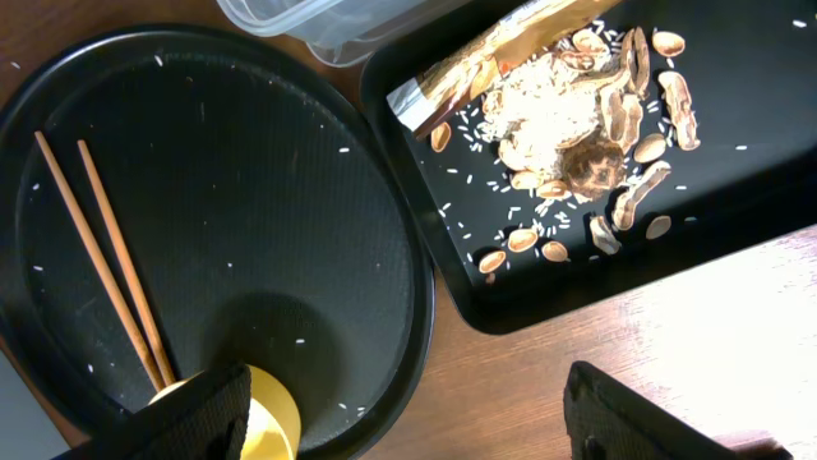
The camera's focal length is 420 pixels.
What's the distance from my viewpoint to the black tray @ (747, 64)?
23.9 centimetres
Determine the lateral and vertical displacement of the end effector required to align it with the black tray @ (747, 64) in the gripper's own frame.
right: 19.9 centimetres, then up: 5.9 centimetres
